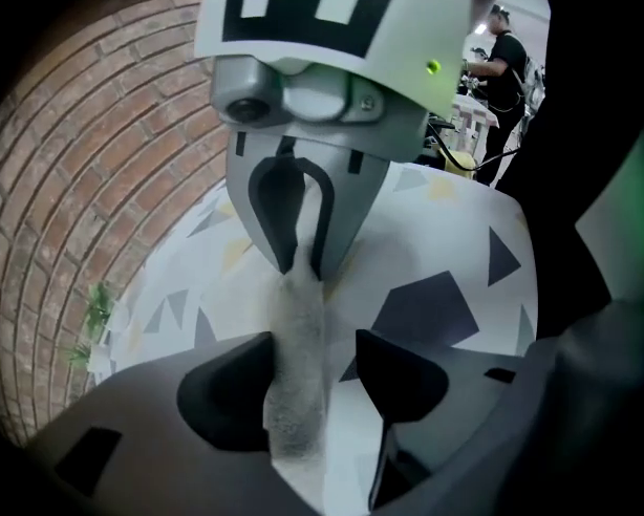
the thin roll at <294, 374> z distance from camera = 6.7 centimetres
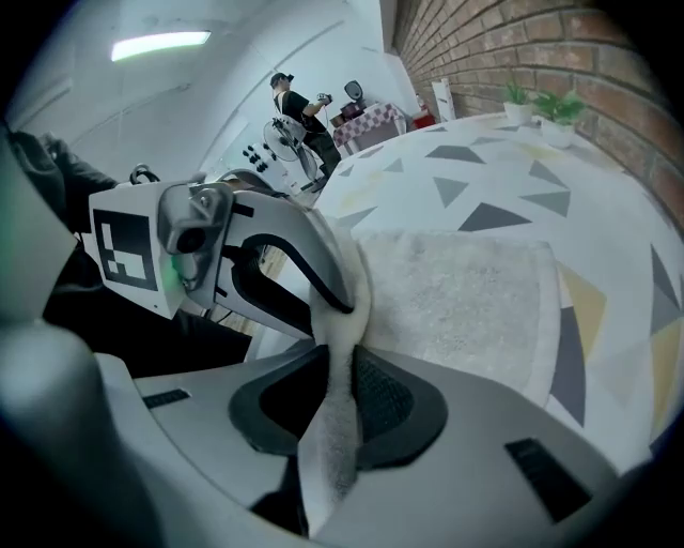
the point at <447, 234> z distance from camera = 14.0 centimetres
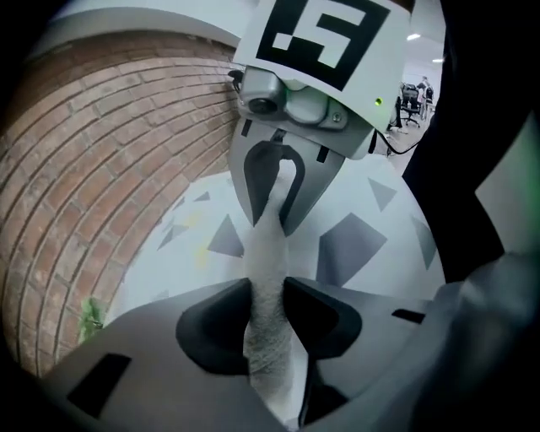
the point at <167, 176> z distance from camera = 35.2 centimetres
